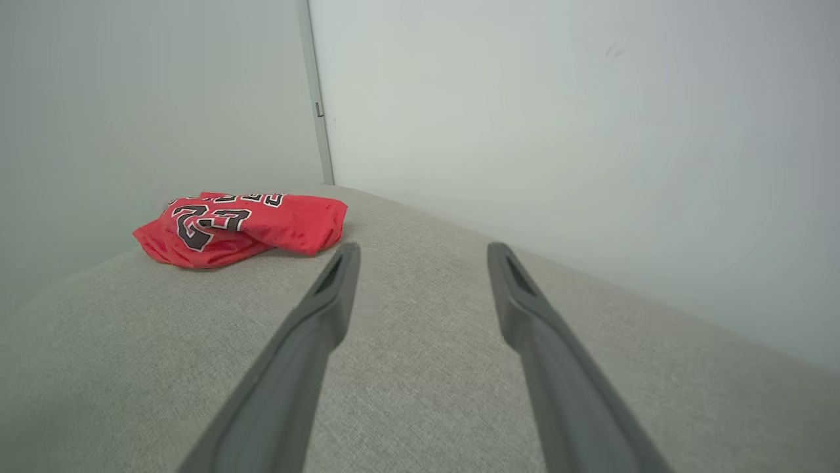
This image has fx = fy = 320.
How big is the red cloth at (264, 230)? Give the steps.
Actual span ≈ 28.4 cm
Opposite edges: (136, 230), (342, 230)
Span in the image = 342 − 136 = 206 px
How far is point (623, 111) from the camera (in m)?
0.443
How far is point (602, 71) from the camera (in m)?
0.442
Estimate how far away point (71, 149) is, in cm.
49.2
